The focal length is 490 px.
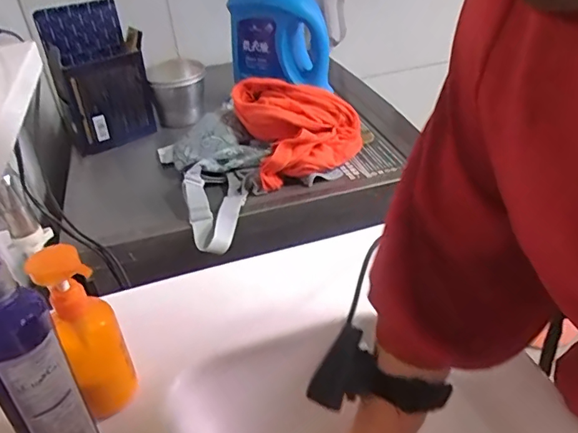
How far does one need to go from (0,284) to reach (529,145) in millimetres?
305

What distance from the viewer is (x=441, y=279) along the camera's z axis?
0.34m

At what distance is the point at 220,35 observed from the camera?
1174 mm

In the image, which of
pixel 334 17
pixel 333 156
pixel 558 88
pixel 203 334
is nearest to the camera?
pixel 558 88

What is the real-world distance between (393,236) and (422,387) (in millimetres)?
135

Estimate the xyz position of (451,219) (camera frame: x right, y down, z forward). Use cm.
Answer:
(11.2, 0.2, 33.9)

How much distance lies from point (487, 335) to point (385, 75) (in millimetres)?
917

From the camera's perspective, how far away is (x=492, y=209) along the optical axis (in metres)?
0.34

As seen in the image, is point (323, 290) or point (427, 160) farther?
point (323, 290)

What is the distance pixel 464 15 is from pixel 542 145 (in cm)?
12.6

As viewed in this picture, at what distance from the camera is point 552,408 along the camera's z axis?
0.46 m

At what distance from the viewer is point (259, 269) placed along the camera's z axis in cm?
57.5

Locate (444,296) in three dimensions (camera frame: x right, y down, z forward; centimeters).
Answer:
(10.8, 5.6, 34.4)

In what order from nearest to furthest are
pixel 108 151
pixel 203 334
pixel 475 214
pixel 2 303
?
pixel 2 303
pixel 475 214
pixel 203 334
pixel 108 151

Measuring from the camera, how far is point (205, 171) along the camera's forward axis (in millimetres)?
645

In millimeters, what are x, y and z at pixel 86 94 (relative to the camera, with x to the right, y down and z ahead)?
(-284, -171, 692)

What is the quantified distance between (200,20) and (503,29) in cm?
94.7

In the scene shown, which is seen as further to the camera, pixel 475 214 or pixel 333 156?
pixel 333 156

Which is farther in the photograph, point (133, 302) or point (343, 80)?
point (343, 80)

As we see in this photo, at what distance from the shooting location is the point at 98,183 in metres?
0.75

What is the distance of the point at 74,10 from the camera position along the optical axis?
2.259 feet

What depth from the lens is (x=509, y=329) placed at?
1.126 ft

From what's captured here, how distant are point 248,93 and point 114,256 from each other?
0.28m
